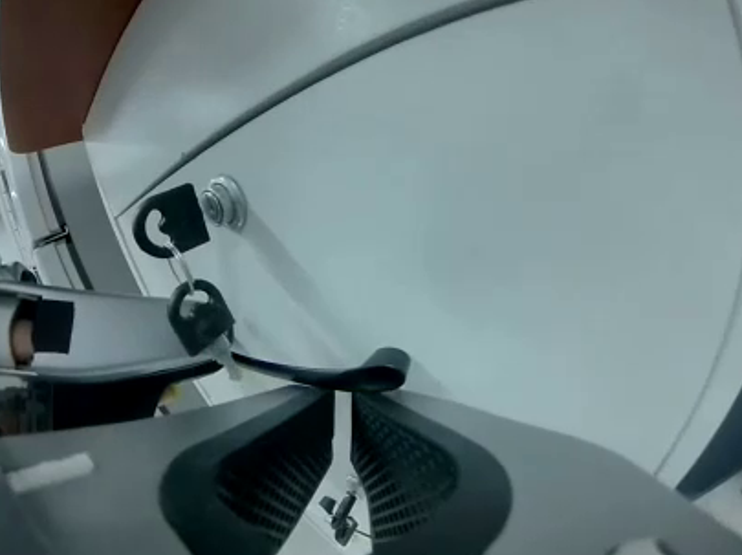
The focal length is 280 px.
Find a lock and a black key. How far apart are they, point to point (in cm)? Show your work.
Lock: at (222, 204), depth ≈ 9.6 cm
Black key: at (167, 222), depth ≈ 9.1 cm
Gap across the image ≈ 2.1 cm
Depth gap = 9.6 − 9.1 = 0.5 cm
Total distance = √(gap across the image² + depth gap²) = √(2.1² + 0.5²) = 2.2 cm
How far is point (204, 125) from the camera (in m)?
0.090
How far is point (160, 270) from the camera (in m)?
0.162
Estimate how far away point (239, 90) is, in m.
0.077
